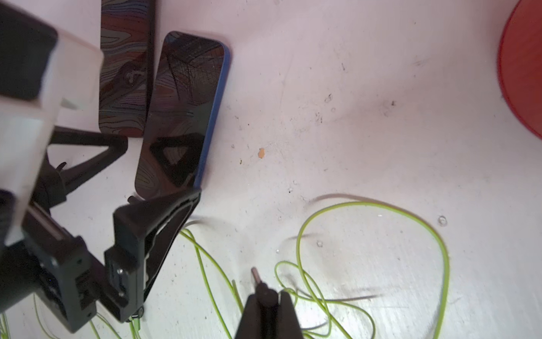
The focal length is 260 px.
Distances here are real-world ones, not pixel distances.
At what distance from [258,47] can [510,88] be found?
0.161 m

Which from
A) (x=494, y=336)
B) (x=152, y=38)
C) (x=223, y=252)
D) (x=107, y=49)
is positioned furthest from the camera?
(x=107, y=49)

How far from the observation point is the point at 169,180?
23.8 centimetres

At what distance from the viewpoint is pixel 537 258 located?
14.1 centimetres

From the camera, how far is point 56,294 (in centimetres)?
14.1

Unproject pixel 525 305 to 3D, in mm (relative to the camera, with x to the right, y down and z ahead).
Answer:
(141, 70, 144)

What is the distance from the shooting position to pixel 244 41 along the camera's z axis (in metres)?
0.208

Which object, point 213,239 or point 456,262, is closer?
point 456,262

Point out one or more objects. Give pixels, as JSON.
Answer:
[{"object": "dark plug", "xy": [258, 278]}]

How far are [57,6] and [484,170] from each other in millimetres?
463

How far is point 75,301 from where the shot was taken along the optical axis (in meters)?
0.143

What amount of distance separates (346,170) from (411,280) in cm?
7.7

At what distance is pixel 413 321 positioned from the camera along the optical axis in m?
0.167

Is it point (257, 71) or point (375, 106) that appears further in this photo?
point (257, 71)

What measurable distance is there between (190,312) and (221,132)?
0.514 ft

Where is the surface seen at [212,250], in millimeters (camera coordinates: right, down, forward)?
(-51, 66, 228)

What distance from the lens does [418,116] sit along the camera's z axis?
161 millimetres

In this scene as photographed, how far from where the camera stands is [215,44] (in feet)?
0.696
